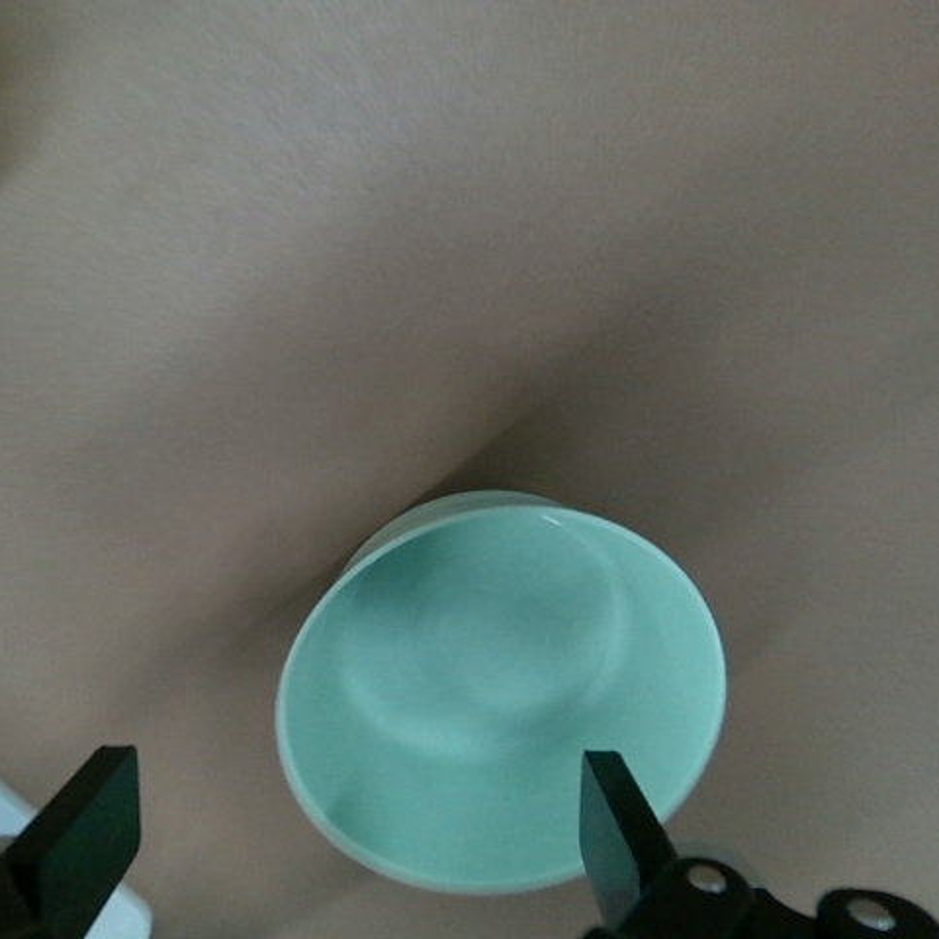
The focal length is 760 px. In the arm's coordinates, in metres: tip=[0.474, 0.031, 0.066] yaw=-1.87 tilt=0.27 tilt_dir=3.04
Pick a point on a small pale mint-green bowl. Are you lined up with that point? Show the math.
Small pale mint-green bowl: at (507, 634)
Going straight down, the gripper lands at: (364, 606)
Error right in the picture ≈ 0.044 m
Error up in the picture ≈ -0.013 m
Picture right, in the arm's axes = (cos(yaw), sin(yaw)) = (cos(-1.87), sin(-1.87)) = (-0.295, -0.956)
Picture up, in the arm's axes = (-sin(yaw), cos(yaw)) = (0.956, -0.295)
Move = error right × picture right + error up × picture up = 0.044 × (-0.295, -0.956) + (-0.013) × (0.956, -0.295) = (-0.025, -0.038) m
New position = tip + move = (0.474, 0.031) + (-0.025, -0.038) = (0.449, -0.007) m
Distance to move = √((-0.025)² + (-0.038)²) = 0.045 m
Lined up (within 0.02 m)? 0.045 ≥ 0.02, so no
